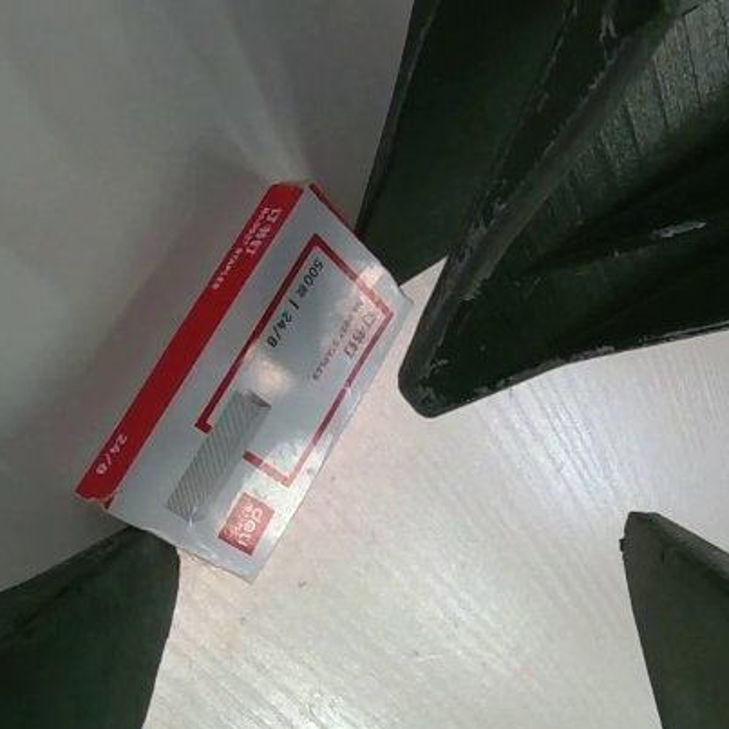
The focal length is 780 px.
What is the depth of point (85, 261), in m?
0.132
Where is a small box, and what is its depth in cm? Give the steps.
Pixel: (212, 453)
Edges: (162, 536), (353, 235)
Apparent span = √((353 - 162)² + (536 - 235)²) = 356 px
Physical span ≈ 6.8 cm
Depth = focal length × physical span / apparent span = 780 × 6.8 / 356 = 14.9 cm
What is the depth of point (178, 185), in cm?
14.0
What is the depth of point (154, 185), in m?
0.137
